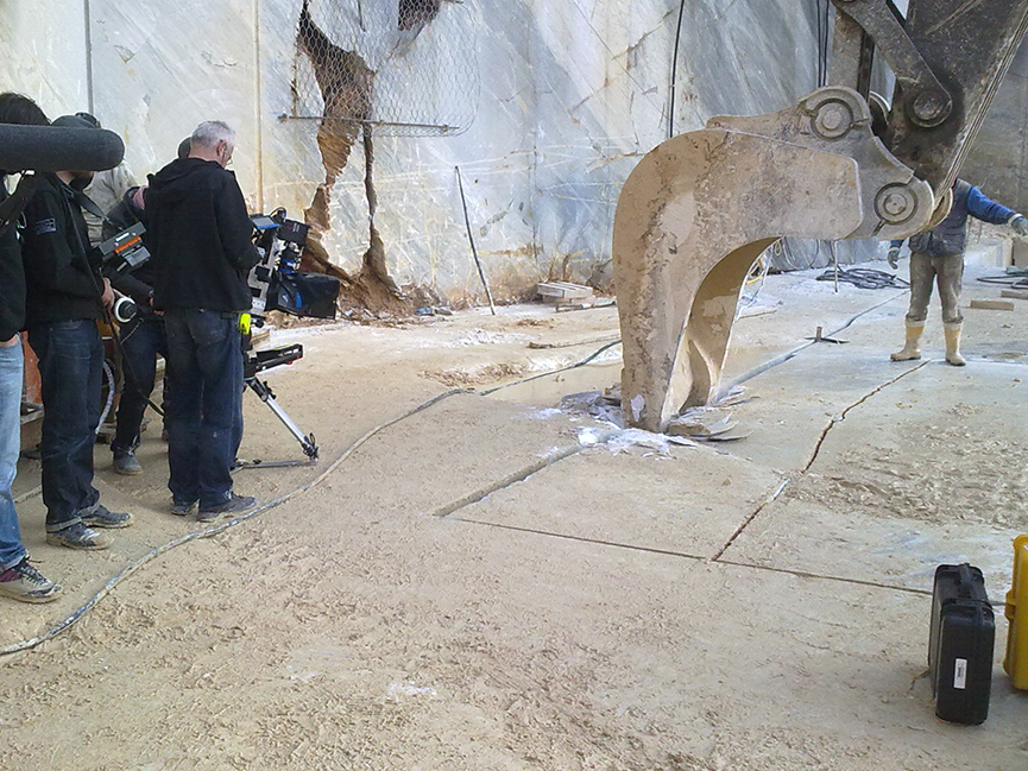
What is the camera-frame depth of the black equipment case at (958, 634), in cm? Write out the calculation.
Edges: (967, 563), (956, 722)
Physical size across the line of sight ~ 38.1 cm
Apparent size = sqrt((967 - 956)**2 + (722 - 563)**2) = 159 px
Focal length ~ 1010 px
Depth = focal length * physical size / apparent size = 1010 * 38.1 / 159 = 242.0 cm
